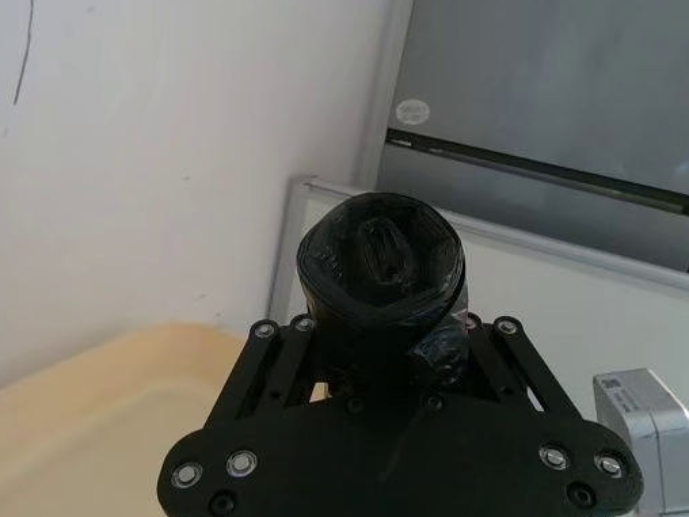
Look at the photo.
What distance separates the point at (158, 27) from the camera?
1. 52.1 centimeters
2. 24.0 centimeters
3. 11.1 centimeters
1. 52.1 centimeters
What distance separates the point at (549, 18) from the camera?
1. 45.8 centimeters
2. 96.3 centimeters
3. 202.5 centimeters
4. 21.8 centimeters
2. 96.3 centimeters
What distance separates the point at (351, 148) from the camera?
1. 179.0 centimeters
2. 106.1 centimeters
2. 106.1 centimeters
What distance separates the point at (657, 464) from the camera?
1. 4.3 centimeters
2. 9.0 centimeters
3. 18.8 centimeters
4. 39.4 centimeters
3. 18.8 centimeters
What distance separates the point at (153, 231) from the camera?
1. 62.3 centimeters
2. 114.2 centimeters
1. 62.3 centimeters
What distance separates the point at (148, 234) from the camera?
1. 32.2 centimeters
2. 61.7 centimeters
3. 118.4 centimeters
2. 61.7 centimeters
